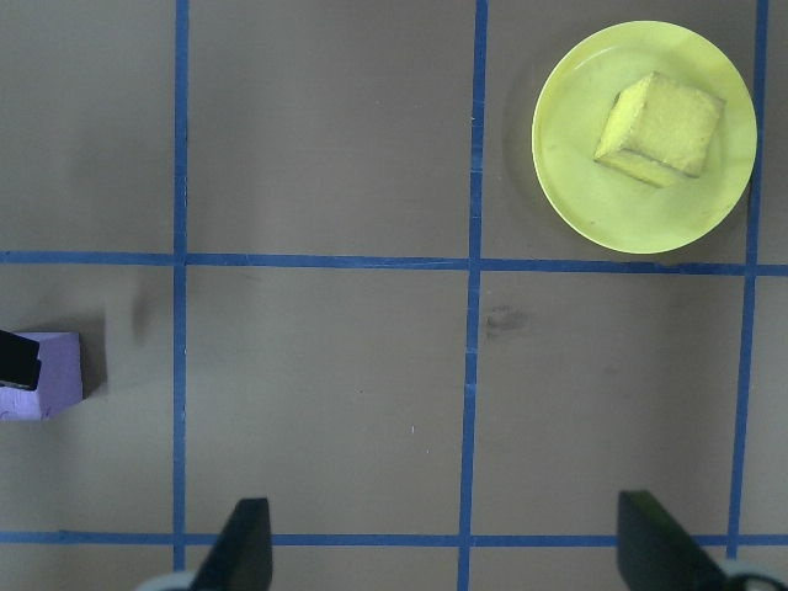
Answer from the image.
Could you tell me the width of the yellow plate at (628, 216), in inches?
I'd say 7.0in.
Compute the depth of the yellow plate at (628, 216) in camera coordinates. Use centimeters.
Its depth is about 47.3cm.
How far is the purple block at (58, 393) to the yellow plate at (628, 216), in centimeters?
approx 47.7cm
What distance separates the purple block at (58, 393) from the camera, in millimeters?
About 440mm from the camera.
